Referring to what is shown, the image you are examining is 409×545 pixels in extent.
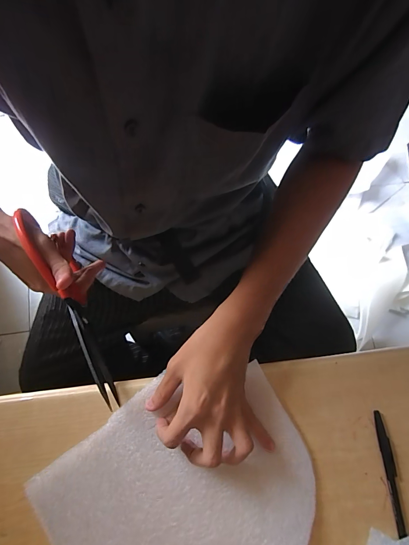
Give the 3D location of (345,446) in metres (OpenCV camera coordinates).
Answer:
(0.150, 0.188, 0.315)

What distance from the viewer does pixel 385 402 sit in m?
0.329

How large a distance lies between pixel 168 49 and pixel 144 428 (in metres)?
0.323

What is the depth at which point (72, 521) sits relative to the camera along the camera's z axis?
279 mm

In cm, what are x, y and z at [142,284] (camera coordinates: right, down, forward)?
(-10.2, 2.4, 49.3)

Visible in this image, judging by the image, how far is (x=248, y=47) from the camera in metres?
0.217

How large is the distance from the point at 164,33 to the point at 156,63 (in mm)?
18

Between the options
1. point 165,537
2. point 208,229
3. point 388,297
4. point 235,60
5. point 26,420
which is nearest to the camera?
point 235,60

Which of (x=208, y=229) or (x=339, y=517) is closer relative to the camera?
(x=339, y=517)

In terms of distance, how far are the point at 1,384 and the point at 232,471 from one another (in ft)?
3.308

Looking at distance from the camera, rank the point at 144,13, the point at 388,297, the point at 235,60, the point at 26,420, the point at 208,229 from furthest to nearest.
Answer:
the point at 388,297 > the point at 208,229 > the point at 26,420 > the point at 235,60 > the point at 144,13

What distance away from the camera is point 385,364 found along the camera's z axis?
0.339 m

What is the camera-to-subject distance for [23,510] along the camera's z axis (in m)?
0.286

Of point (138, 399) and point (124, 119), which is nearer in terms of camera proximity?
point (124, 119)

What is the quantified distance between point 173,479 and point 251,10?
38.3 centimetres

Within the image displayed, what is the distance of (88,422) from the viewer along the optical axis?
1.022 feet

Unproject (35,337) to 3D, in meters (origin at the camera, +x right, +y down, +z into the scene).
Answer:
(-0.316, 0.125, 0.555)

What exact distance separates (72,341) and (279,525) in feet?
1.427

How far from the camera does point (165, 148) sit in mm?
271

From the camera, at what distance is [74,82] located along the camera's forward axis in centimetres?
20.9

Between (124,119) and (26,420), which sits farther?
(26,420)

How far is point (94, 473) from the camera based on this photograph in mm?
293

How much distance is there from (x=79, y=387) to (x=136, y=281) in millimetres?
204
